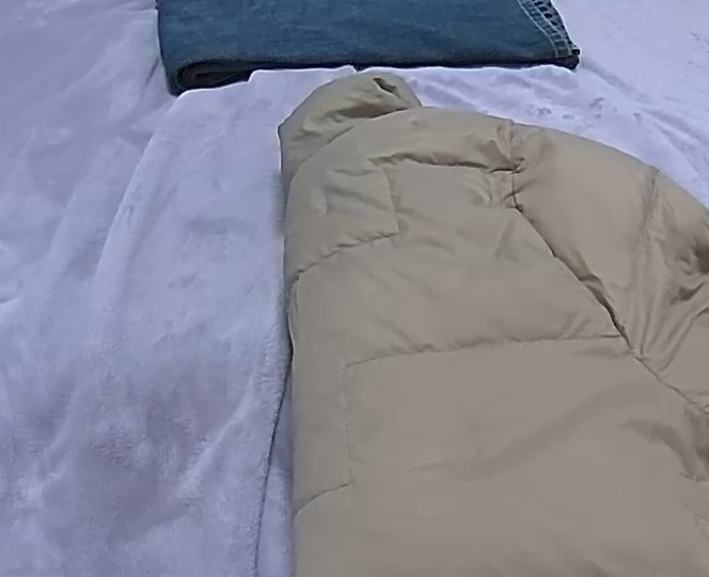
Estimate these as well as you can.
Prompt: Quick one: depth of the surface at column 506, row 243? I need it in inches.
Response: 12.4

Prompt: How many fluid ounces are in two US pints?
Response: 32 fluid ounces

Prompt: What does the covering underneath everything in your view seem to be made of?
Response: Soft, plush fleece-like fabric

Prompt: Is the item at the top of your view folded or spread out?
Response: Folded

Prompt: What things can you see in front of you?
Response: A beige quilted garment that looks like a puffer jacket and a piece of blue denim clothing, both on a pale, soft blanket.

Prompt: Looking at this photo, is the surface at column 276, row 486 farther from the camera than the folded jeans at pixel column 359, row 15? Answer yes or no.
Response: No.

